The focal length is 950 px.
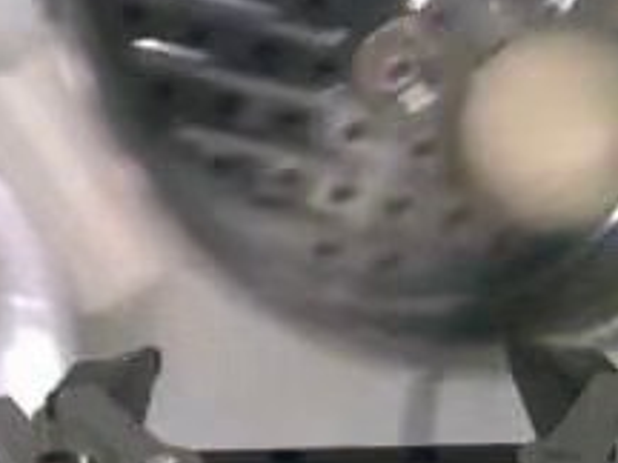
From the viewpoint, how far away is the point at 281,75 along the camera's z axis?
35.5 cm

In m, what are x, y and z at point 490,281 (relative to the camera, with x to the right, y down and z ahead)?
(0.071, 0.019, 0.369)

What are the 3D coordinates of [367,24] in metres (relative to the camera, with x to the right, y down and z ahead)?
(0.023, -0.080, 0.359)

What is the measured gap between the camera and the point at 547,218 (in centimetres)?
38.0

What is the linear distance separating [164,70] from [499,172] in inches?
5.12

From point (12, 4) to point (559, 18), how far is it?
0.27m

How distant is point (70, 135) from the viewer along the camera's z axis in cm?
29.0

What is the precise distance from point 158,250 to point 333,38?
0.11 m

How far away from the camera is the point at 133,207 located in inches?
11.73

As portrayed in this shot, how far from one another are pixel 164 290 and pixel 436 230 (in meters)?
0.18

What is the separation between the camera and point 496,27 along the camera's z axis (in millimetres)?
370

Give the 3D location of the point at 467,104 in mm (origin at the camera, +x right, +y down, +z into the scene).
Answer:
(61, -50, 363)

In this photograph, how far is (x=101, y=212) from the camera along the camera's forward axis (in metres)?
0.30

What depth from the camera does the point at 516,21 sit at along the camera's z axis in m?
0.37

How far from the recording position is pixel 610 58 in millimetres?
359

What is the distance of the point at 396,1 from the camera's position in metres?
0.36

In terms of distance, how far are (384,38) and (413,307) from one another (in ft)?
0.34

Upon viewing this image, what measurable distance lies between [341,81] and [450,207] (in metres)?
0.07
